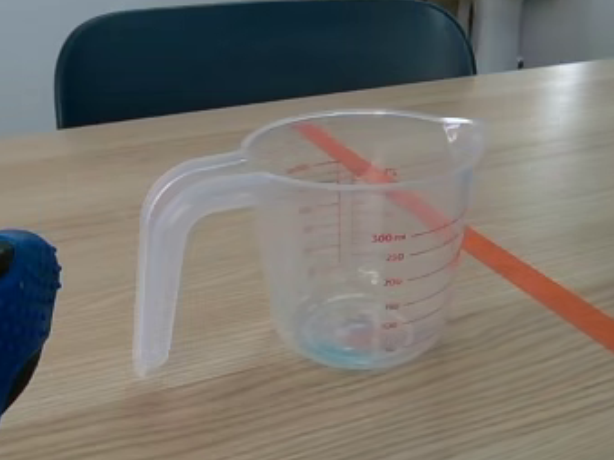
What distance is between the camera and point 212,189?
0.831 ft

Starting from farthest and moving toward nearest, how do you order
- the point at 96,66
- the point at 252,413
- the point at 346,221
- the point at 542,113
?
1. the point at 96,66
2. the point at 542,113
3. the point at 252,413
4. the point at 346,221

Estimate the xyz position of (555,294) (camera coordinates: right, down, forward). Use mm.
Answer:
(117, 31, 342)

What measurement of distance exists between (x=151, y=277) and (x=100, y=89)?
0.47 metres

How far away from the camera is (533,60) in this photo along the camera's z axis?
8.854ft

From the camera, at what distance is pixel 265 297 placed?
343 millimetres

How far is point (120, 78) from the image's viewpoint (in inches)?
27.28

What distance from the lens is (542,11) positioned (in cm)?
263.1

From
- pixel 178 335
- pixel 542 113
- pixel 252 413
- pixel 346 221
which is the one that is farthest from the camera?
pixel 542 113

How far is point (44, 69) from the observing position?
166.8 cm

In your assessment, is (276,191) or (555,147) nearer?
(276,191)

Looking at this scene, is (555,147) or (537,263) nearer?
(537,263)

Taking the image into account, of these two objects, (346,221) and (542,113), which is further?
(542,113)

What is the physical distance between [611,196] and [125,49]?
1.537 ft

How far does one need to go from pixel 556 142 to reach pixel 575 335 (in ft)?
0.93

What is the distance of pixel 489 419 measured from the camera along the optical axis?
260 millimetres

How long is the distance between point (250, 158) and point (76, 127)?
446mm

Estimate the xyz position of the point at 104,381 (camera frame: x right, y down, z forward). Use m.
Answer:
(-0.082, 0.061, 0.282)

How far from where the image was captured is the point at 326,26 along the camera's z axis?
0.78m

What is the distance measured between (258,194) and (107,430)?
0.10m

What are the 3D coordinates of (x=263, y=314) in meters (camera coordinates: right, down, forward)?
(-0.020, 0.039, 0.329)

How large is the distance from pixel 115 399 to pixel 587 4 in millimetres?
2673

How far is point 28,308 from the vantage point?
4.01 inches
